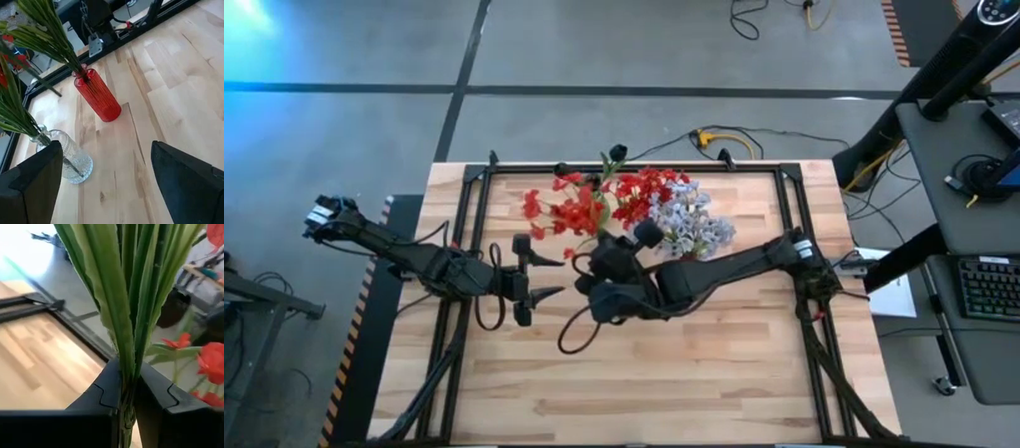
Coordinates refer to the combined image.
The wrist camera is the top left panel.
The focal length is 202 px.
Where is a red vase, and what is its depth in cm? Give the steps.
Pixel: (97, 96)
Edge pixels: (88, 102), (107, 88)
Size in pixels = √((107 − 88)² + (102 − 88)²) = 24 px
Real size ≈ 5.0 cm
Distance from the camera = focal length × real size ÷ size in pixels = 202 × 5.0 ÷ 24 = 42.1 cm
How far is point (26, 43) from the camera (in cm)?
31.5
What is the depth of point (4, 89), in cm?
24.5
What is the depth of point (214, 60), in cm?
39.4
